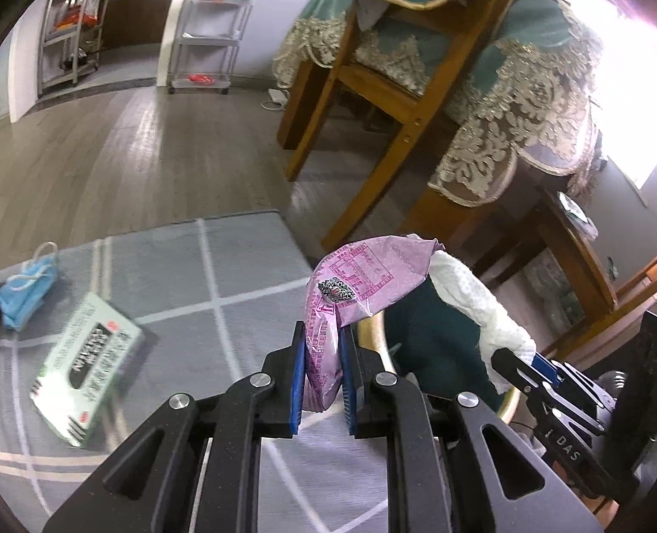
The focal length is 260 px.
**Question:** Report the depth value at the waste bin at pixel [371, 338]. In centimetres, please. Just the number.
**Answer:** 23.4

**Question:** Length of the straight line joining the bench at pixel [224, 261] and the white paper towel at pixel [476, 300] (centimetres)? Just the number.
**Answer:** 23.9

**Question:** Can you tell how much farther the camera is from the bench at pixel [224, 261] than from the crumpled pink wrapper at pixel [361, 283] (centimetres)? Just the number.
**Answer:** 14.7

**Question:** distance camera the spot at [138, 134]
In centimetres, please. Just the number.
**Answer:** 69.1

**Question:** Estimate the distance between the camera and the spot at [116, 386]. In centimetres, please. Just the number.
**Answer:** 14.9

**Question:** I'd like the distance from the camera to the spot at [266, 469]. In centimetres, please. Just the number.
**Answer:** 16.0

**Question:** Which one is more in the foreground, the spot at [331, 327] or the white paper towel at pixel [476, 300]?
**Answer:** spot at [331, 327]

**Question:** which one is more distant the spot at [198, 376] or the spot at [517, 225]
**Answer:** spot at [517, 225]

